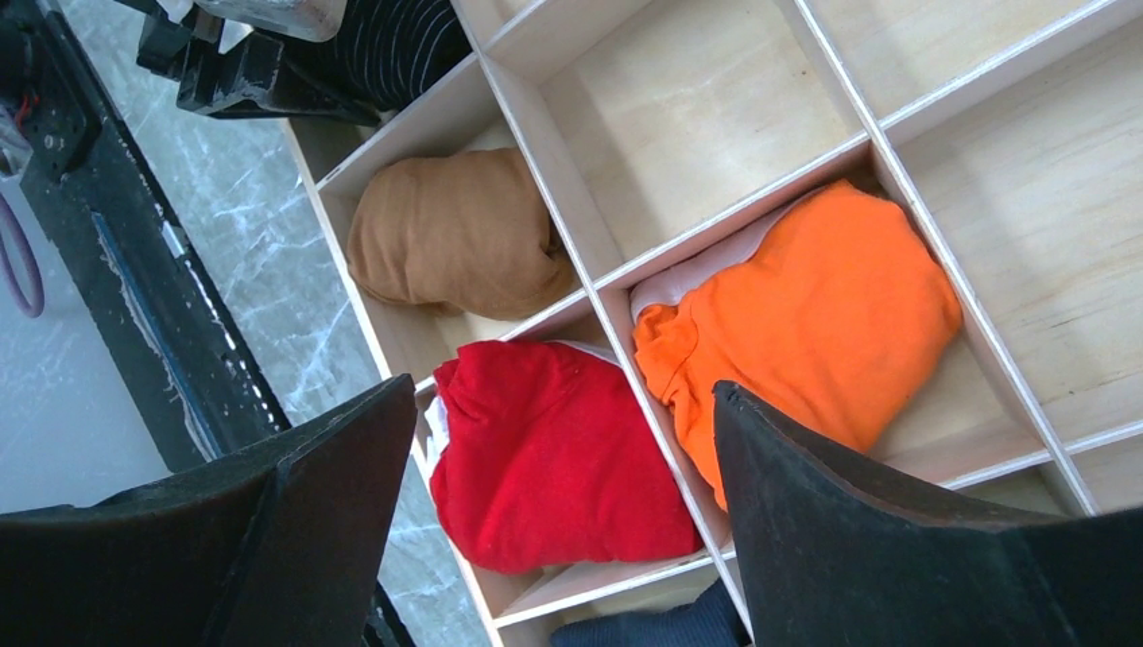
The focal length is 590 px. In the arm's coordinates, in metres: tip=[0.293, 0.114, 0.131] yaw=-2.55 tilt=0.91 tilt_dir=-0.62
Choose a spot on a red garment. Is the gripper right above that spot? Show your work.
Red garment: at (553, 484)
Spot straight below the gripper: (655, 363)
Gap right in the image ≈ -0.037 m
Gap up in the image ≈ -0.048 m
Image right, in the arm's axes = (cos(yaw), sin(yaw)) = (cos(-2.55), sin(-2.55)) = (-0.830, -0.558)
Image up, in the arm's axes = (-sin(yaw), cos(yaw)) = (0.558, -0.830)
Move = gap right × image right + gap up × image up = -0.037 × (-0.830, -0.558) + (-0.048) × (0.558, -0.830) = (0.004, 0.060) m
Target = tip + move = (0.293, 0.114) + (0.004, 0.060) = (0.297, 0.174) m
Distance to move = √(0.004² + 0.060²) = 0.060 m
Lined up (within 0.02 m)? 0.060 ≥ 0.02, so no
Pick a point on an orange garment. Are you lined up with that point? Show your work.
Orange garment: at (822, 322)
Spot straight below the gripper: (655, 363)
Gap right in the image ≈ 0.059 m
Gap up in the image ≈ 0.016 m
Image right, in the arm's axes = (cos(yaw), sin(yaw)) = (cos(-2.55), sin(-2.55)) = (-0.830, -0.558)
Image up, in the arm's axes = (-sin(yaw), cos(yaw)) = (0.558, -0.830)
Move = gap right × image right + gap up × image up = 0.059 × (-0.830, -0.558) + 0.016 × (0.558, -0.830) = (-0.040, -0.046) m
Target = tip + move = (0.293, 0.114) + (-0.040, -0.046) = (0.253, 0.068) m
Distance to move = √((-0.040)² + (-0.046)²) = 0.061 m
Lined up (within 0.02 m)? 0.061 ≥ 0.02, so no
